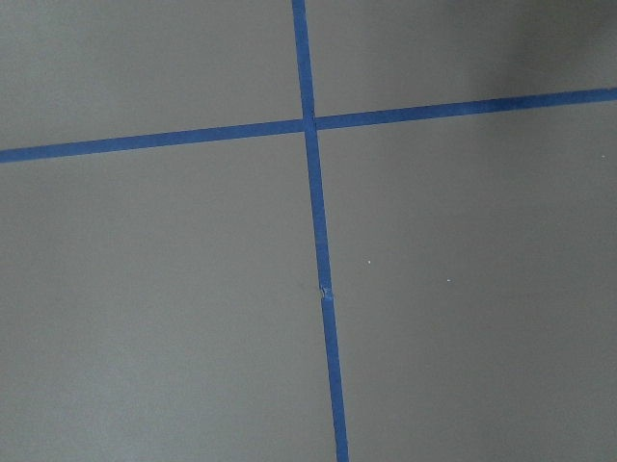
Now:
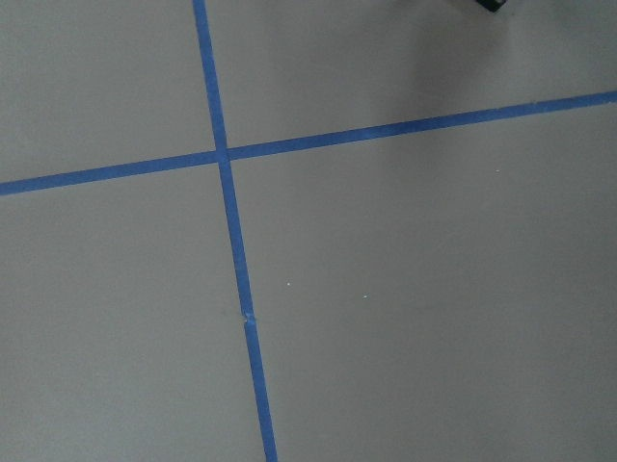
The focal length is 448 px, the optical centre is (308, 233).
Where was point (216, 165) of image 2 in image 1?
[302, 134]
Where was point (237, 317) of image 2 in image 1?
[314, 291]
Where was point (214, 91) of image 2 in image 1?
[305, 56]
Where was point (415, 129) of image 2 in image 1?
[516, 106]
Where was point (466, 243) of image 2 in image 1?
[559, 231]
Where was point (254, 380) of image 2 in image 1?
[326, 356]
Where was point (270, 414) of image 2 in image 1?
[340, 390]
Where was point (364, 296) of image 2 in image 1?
[446, 280]
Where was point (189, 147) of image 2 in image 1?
[276, 114]
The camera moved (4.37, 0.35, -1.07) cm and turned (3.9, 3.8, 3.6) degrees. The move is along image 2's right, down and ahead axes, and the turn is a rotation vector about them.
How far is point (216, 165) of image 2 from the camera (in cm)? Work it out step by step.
Match in image 1: (302, 134)
Lens distortion: small
With the camera's turn undone = (302, 134) rotated by (-3.9, -3.8, -3.6) degrees = (267, 167)
Shift in x = 267 - 216 = 51 px
Pixels from centre = 267 - 308 = -41 px
Depth = (focal length × move right - pixels from centre × move ahead) / shift = (448 × 4.37 - (-41) × (-1.07)) / 51 = (1957.76 - 43.87) / 51 = 1913.89 / 51 = 37.5 cm
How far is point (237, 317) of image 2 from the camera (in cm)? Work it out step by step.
Match in image 1: (314, 291)
Lens distortion: small
With the camera's turn undone = (314, 291) rotated by (-3.9, -3.8, -3.6) degrees = (289, 323)
Shift in x = 289 - 237 = 52 px
Pixels from centre = 289 - 308 = -19 px
Depth = (focal length × move right - pixels from centre × move ahead) / shift = (448 × 4.37 - (-19) × (-1.07)) / 52 = (1957.76 - 20.33) / 52 = 1937.43 / 52 = 37.3 cm
